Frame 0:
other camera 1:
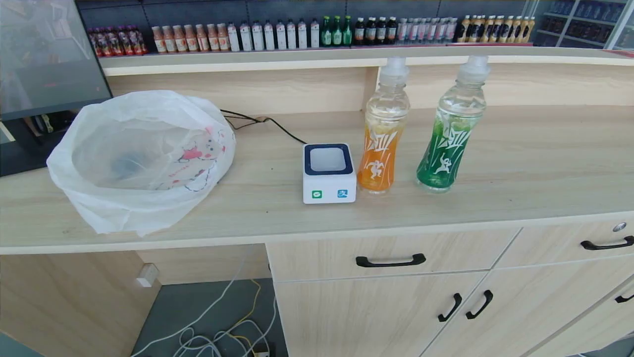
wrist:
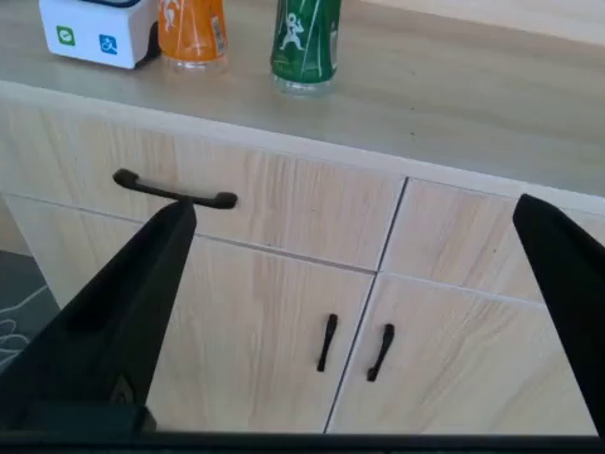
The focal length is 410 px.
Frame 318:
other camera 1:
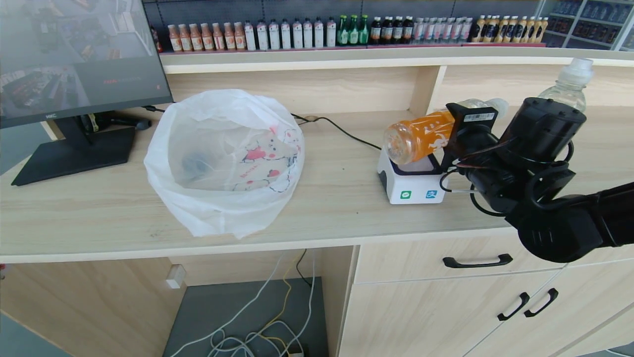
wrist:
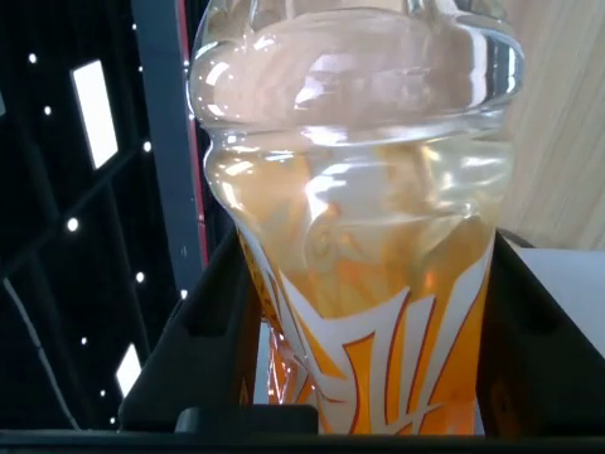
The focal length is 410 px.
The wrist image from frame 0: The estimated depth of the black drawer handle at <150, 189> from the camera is 423 mm.
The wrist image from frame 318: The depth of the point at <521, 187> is 290 mm.
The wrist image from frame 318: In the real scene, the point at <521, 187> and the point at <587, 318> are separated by 206 mm, point to point.
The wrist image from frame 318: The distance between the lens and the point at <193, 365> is 74 mm.
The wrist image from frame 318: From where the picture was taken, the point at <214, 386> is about 70 mm away.
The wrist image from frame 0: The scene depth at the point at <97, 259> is 550 mm.
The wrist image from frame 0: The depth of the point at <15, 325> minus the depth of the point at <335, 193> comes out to 843 mm.
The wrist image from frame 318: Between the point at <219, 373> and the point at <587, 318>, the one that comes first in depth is the point at <219, 373>.
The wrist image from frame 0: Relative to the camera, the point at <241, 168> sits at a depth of 391 mm.
